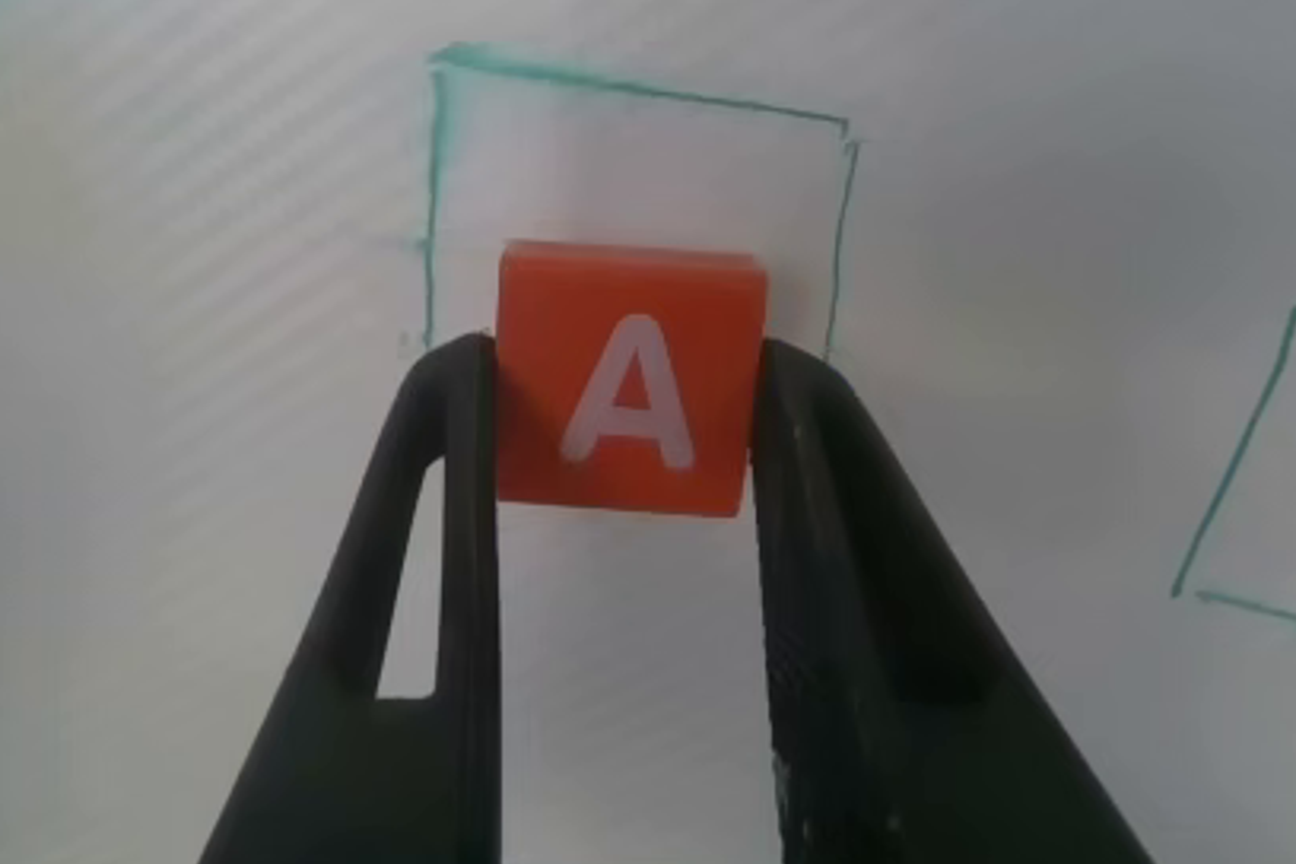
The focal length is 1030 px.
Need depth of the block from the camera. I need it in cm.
11.4
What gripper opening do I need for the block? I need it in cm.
2.8
